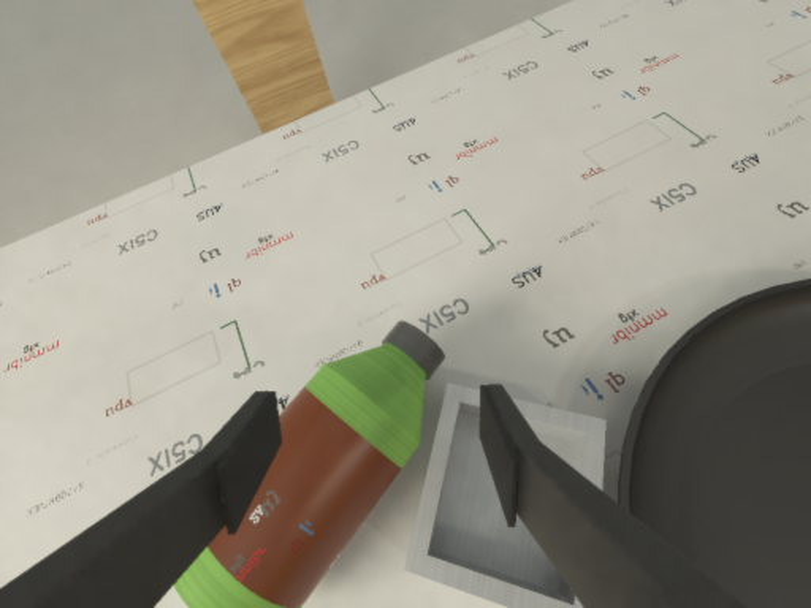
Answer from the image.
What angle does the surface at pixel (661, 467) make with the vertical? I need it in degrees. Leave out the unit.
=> 71
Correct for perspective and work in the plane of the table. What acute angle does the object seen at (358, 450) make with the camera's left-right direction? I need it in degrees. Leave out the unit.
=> 52
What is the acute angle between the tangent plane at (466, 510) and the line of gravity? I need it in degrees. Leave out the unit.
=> 90
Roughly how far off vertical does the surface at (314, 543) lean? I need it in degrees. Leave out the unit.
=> 38
